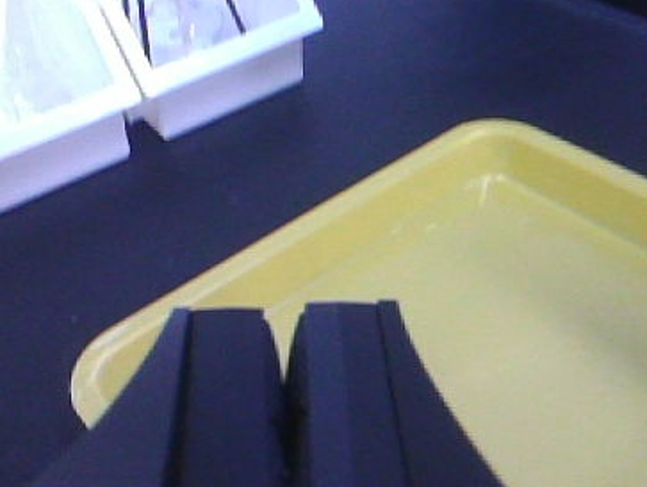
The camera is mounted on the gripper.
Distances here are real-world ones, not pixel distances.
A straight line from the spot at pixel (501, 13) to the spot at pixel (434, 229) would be 12.0 inches long.
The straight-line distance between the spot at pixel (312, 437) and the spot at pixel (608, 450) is 14.1 inches.
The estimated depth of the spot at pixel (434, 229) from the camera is 21.7 inches.
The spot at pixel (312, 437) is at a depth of 3.7 inches.
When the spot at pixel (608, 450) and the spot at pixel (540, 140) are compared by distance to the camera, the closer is the spot at pixel (608, 450).
